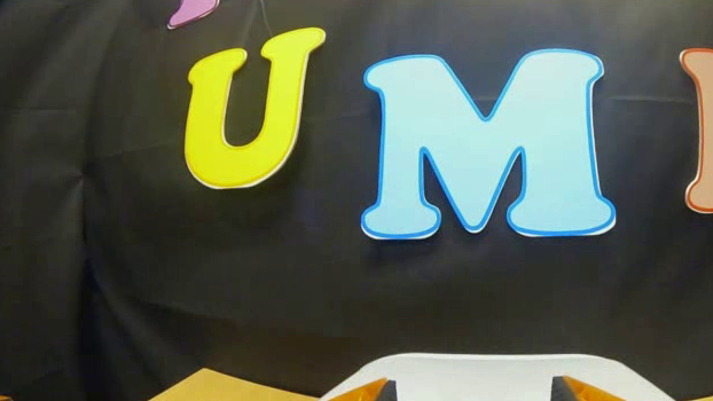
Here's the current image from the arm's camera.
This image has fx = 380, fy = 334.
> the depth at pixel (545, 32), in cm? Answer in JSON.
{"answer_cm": 41.9}
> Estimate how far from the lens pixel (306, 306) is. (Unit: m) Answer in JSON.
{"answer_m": 0.569}
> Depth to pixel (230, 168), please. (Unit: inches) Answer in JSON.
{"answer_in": 23.0}
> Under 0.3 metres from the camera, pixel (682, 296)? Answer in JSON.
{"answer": false}
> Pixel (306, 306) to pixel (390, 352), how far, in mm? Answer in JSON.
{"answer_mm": 157}
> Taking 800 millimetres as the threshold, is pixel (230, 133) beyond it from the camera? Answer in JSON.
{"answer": false}
